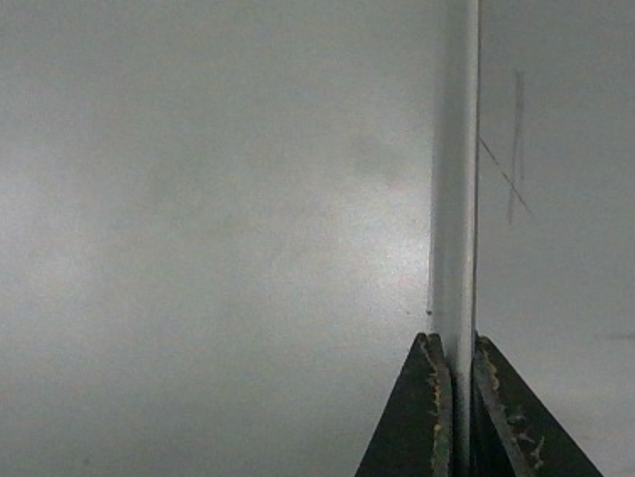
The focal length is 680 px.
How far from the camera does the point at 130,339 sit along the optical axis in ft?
0.419

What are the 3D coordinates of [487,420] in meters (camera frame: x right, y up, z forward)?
(0.020, -0.021, 0.079)

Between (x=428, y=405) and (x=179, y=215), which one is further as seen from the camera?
(x=179, y=215)

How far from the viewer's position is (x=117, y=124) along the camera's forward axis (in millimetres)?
146

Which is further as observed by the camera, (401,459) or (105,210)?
(105,210)

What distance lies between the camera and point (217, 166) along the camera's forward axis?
0.437ft

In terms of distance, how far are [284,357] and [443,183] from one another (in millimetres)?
40

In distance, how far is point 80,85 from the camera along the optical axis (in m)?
0.154

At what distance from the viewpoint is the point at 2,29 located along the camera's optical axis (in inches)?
6.71

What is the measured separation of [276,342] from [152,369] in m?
0.024

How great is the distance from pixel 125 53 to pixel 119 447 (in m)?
0.084

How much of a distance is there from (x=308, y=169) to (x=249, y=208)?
1.3 centimetres

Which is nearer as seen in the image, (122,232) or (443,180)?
(443,180)

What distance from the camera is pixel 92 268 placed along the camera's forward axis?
136 mm

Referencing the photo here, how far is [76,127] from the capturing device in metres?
0.150

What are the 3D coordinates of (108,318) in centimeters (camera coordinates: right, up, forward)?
(-3.8, -1.5, 13.1)

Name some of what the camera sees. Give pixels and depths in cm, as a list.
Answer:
- tray [139,122]: 14.4 cm

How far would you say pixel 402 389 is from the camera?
0.272 ft
